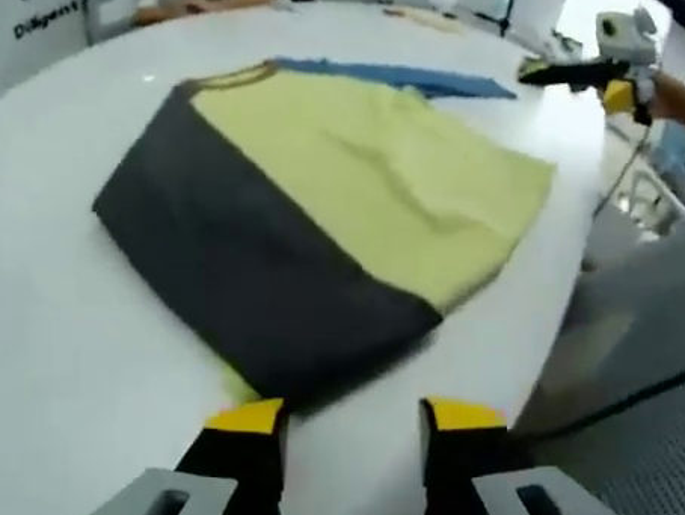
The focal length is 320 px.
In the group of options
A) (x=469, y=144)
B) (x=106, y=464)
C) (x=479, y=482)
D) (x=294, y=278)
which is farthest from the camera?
(x=469, y=144)

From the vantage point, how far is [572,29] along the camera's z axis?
9.878 feet

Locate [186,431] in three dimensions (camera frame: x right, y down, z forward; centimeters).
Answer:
(-7.6, 8.4, 12.6)

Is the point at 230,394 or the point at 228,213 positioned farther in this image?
the point at 228,213

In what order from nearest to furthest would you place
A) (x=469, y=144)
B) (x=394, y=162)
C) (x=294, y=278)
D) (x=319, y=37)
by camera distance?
(x=294, y=278) < (x=394, y=162) < (x=469, y=144) < (x=319, y=37)

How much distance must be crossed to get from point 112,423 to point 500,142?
46.4cm

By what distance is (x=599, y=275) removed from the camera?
22.8 centimetres

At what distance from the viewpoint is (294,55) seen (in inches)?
18.56

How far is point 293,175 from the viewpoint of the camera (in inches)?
9.85

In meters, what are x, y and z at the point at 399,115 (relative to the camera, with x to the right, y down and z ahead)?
(0.065, -0.164, 0.342)

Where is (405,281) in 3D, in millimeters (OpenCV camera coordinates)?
(39, 15, 198)

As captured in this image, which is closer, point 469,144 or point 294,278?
point 294,278

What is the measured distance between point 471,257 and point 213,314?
0.174 metres

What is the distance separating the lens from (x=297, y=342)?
0.156 meters

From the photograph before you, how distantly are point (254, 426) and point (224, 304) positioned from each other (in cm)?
9.5

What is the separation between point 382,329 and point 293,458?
0.080m

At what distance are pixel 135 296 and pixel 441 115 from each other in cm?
38.3

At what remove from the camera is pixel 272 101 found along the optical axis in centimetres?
33.1

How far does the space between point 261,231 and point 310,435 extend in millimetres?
130

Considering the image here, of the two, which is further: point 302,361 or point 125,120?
point 125,120

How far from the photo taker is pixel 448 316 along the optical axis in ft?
0.616

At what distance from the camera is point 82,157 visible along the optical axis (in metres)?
0.243

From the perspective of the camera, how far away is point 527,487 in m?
0.051
